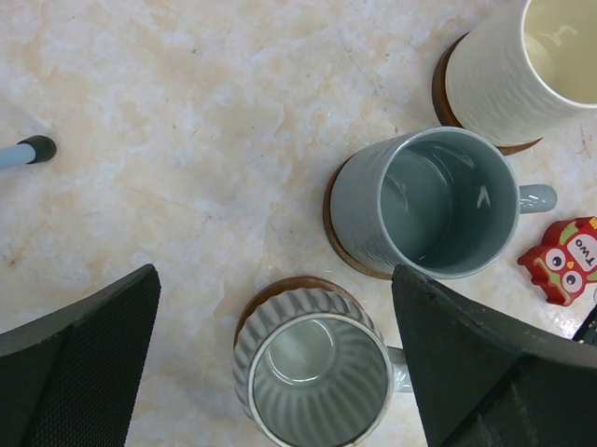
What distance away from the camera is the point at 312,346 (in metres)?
0.307

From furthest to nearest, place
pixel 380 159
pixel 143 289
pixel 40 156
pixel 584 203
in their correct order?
pixel 584 203
pixel 40 156
pixel 380 159
pixel 143 289

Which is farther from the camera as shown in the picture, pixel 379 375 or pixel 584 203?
pixel 584 203

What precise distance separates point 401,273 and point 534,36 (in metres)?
0.282

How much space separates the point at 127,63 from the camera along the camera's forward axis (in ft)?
1.013

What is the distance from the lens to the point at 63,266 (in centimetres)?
29.4

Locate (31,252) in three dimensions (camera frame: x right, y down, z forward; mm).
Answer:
(-202, 22, 291)

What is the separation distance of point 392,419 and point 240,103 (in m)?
0.282

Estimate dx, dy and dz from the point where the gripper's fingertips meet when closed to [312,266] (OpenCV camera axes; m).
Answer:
(0.020, 0.015, 0.175)

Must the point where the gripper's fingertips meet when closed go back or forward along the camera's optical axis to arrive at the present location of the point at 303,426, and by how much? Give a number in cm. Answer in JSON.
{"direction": "forward", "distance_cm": 11.9}

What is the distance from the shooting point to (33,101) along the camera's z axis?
29.6cm

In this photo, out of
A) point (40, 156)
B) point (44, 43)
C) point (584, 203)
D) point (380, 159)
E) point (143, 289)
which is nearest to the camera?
point (143, 289)

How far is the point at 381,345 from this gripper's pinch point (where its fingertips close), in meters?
0.119

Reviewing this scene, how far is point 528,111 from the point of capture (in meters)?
0.277

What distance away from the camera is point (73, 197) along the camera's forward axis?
297 millimetres

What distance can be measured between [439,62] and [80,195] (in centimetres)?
30.9

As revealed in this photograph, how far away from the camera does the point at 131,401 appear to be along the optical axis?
119 millimetres

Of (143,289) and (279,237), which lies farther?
(279,237)

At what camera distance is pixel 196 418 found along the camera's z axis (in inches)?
11.96

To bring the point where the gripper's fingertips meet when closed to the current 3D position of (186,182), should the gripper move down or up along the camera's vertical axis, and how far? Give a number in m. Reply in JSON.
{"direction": "up", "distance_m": 0.051}

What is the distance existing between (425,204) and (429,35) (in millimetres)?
147

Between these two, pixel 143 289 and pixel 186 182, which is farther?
pixel 186 182

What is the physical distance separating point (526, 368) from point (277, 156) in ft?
0.880

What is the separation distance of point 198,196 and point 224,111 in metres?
0.071

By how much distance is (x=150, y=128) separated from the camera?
1.014 ft

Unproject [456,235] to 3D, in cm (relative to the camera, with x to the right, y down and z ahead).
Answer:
(11.6, 0.9, 30.5)

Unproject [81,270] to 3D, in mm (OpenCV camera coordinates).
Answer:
(-165, 36, 296)
